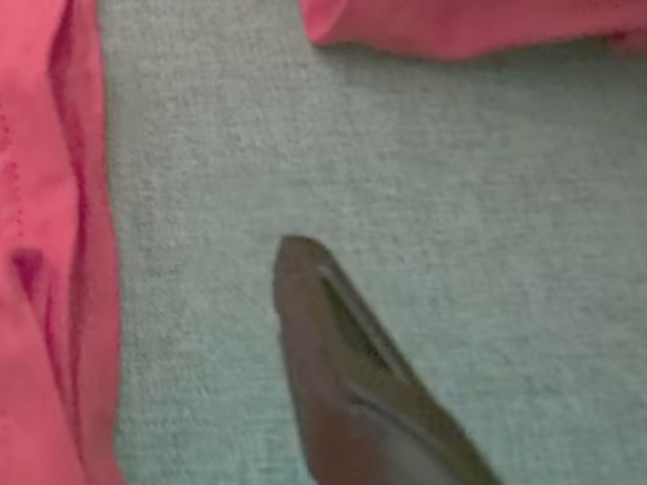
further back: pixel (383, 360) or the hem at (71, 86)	The hem at (71, 86).
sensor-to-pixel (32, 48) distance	158 millimetres.
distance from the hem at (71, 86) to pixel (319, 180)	53 millimetres.
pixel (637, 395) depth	155 millimetres.
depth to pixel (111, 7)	176 millimetres.
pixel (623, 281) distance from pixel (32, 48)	120 millimetres.
